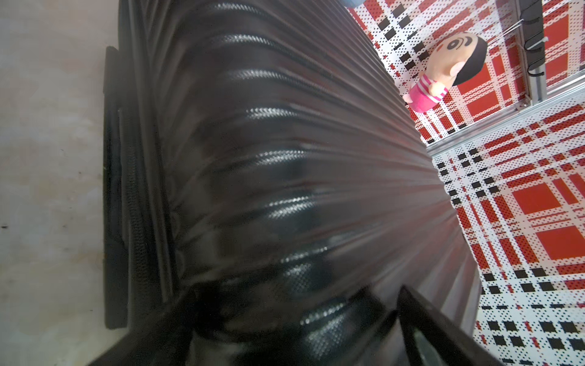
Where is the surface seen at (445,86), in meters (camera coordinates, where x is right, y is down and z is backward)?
(0.346, -0.202, -0.471)

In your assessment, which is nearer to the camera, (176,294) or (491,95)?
(176,294)

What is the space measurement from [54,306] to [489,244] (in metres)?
0.890

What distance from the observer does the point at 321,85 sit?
0.124m

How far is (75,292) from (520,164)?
0.967 m

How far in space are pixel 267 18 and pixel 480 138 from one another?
0.884 meters

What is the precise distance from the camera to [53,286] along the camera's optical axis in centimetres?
16.3

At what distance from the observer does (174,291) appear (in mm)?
106

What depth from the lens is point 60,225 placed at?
17.7 cm

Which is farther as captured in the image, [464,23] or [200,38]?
[464,23]

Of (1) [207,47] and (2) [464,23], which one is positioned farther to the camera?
(2) [464,23]

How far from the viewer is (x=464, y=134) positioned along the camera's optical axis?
712 millimetres

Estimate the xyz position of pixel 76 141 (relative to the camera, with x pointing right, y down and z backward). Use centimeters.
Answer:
(-21.9, -3.6, -20.4)

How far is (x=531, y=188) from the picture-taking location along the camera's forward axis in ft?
1.884

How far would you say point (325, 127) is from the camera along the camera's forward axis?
0.110 m

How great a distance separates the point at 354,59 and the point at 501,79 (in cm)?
62.8

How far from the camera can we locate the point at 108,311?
0.573 feet
